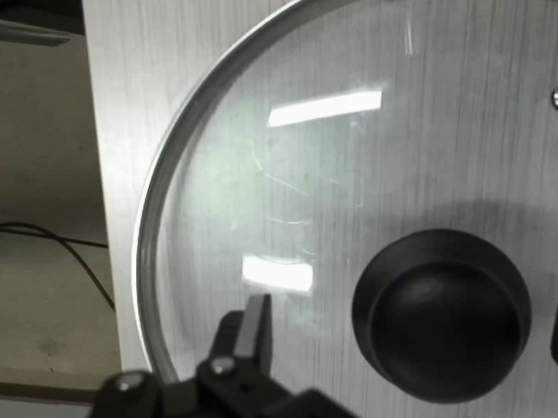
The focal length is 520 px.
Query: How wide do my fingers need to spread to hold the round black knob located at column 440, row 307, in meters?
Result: Roughly 0.053 m.
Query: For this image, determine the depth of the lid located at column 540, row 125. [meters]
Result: Maybe 0.189 m.
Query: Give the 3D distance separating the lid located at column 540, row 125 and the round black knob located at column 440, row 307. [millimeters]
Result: Looks like 87 mm.
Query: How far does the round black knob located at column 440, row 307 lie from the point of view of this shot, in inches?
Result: Somewhere near 5.9 in.
